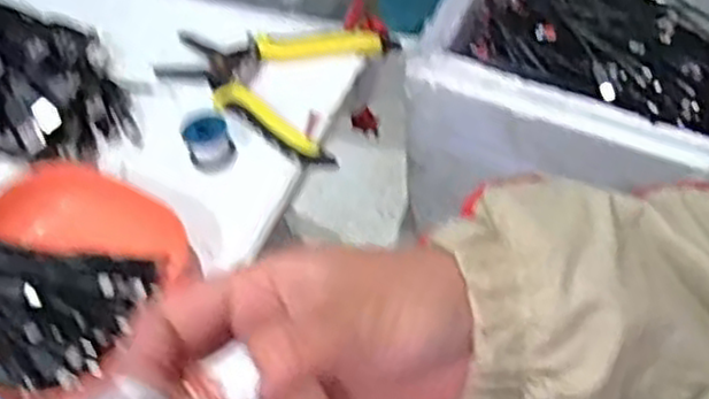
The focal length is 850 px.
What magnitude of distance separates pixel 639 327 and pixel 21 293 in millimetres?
329

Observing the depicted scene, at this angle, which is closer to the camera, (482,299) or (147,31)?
(482,299)

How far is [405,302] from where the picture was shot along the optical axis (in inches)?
11.36

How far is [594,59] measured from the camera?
2.033ft

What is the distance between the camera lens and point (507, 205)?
0.318 meters

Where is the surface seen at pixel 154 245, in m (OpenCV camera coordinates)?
(-0.119, 0.027, 0.509)

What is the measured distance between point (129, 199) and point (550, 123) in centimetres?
29.0

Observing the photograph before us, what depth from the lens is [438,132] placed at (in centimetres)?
66.0

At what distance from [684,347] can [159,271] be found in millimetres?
303

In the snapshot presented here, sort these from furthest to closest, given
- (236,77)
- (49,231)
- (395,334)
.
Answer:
(236,77), (49,231), (395,334)

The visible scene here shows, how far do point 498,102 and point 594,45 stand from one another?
0.295ft

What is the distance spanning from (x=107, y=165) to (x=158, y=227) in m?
0.077

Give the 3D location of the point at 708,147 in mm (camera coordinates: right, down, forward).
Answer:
(240, -35, 564)

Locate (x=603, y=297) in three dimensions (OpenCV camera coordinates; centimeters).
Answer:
(8.9, 3.5, 29.7)

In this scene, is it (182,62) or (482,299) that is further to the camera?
(182,62)

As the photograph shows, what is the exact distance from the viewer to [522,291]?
0.993 feet

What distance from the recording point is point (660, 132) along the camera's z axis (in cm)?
57.3

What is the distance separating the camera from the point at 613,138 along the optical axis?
22.84 inches

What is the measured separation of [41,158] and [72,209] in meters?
0.052

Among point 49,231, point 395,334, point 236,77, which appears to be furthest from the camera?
point 236,77

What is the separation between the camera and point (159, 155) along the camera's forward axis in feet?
1.860

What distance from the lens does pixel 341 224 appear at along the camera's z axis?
44.85 inches

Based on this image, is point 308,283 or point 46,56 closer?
point 308,283
